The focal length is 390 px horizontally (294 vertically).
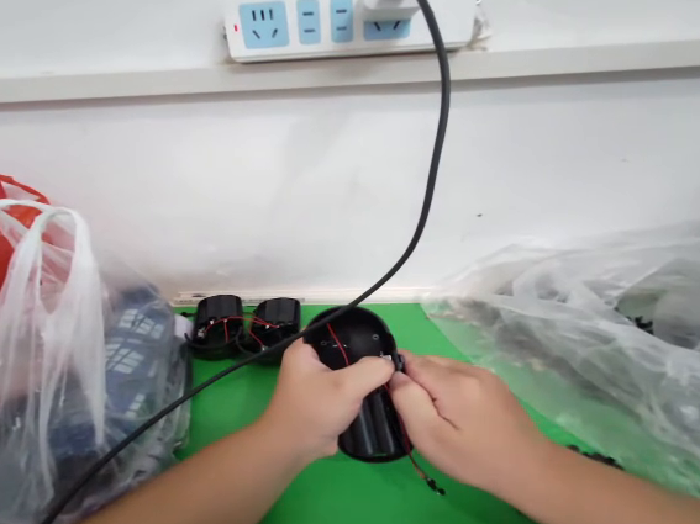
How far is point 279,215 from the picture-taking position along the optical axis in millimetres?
443

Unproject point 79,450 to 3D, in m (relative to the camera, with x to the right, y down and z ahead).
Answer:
(-0.156, 0.145, 0.206)

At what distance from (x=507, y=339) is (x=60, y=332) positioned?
0.402m

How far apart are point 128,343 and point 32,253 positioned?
0.143 meters

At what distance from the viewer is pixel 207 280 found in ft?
1.706

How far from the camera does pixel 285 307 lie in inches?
18.22

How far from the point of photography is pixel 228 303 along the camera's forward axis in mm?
475

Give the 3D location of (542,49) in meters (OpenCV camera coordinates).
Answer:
(0.155, -0.229, 0.343)

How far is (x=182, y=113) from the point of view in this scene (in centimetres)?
35.8

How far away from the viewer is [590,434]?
12.91 inches

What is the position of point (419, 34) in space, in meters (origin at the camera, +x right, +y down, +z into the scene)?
(0.051, -0.224, 0.308)

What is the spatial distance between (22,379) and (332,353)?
0.661ft

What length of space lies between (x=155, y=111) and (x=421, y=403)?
1.289ft

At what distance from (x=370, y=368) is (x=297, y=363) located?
57 millimetres

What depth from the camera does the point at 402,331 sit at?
2.063ft

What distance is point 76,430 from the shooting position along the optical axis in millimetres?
205

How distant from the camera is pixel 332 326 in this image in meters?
0.287
